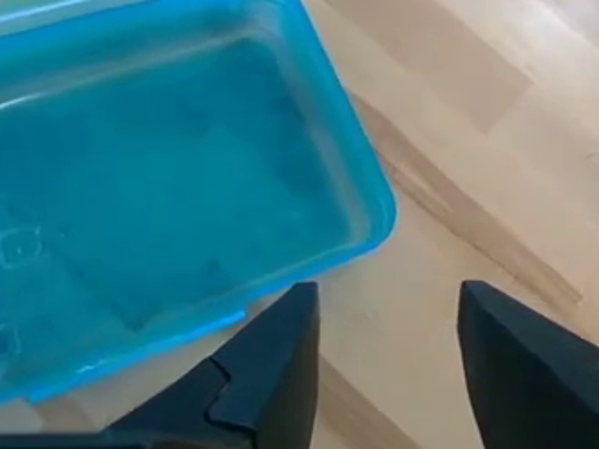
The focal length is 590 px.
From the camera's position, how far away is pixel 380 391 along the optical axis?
0.243 meters

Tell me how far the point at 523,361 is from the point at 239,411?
39mm

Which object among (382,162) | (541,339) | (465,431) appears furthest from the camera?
(382,162)

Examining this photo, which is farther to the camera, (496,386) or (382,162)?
(382,162)

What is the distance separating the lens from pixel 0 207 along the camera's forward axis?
25.2 cm

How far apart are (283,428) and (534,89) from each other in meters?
0.273

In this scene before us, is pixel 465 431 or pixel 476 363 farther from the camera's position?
pixel 465 431

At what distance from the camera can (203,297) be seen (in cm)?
24.8

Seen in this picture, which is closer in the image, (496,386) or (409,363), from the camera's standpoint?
(496,386)

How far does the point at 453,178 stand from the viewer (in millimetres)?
275

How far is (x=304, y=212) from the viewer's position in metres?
0.262

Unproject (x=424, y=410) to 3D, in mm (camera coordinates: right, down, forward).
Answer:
(52, 77, 242)

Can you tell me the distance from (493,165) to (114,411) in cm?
19.8

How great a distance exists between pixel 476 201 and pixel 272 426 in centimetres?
22.9

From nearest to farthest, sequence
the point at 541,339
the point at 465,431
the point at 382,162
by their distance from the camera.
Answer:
the point at 541,339 → the point at 465,431 → the point at 382,162

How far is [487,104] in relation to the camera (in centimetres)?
28.9

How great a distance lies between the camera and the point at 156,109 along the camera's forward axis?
0.886 ft

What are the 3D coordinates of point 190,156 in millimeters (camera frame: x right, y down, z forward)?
(-47, -30, 266)

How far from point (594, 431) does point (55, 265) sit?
0.744 ft

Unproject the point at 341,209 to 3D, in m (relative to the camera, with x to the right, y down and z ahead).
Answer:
(0.019, -0.007, 0.263)

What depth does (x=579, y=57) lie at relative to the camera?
303mm

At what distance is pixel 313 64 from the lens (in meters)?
0.253

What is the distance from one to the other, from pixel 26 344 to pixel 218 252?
0.266 feet
